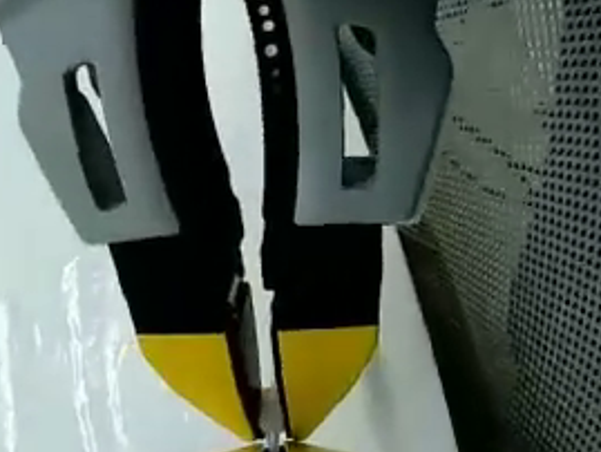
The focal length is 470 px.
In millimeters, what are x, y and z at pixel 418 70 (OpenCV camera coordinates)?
(20, -26, 75)

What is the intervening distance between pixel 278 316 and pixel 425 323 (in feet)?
0.329

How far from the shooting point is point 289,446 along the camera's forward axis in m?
0.109

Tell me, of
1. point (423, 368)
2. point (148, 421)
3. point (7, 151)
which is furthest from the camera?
point (7, 151)

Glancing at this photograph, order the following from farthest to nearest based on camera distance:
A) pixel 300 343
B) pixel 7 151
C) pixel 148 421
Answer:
pixel 7 151, pixel 148 421, pixel 300 343

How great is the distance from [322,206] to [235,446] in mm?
131

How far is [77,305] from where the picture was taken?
0.237 metres

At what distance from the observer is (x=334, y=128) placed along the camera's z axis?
80 mm

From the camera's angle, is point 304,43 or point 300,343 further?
point 300,343

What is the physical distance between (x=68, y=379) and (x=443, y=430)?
18.2 cm

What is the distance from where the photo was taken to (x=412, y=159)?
0.083m

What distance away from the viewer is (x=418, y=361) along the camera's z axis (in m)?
0.172

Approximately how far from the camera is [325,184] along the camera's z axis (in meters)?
0.085

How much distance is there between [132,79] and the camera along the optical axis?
0.075 meters

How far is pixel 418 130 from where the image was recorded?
81mm

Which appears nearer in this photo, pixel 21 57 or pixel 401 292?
pixel 21 57

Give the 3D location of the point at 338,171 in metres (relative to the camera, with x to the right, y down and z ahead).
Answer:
(0.007, -0.010, 0.084)

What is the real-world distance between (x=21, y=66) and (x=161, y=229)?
42mm

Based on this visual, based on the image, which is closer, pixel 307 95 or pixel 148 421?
pixel 307 95

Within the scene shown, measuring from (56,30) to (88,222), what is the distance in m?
0.039

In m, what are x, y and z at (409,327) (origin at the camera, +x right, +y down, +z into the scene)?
(0.043, 0.040, 0.179)

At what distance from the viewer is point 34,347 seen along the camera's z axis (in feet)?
0.760
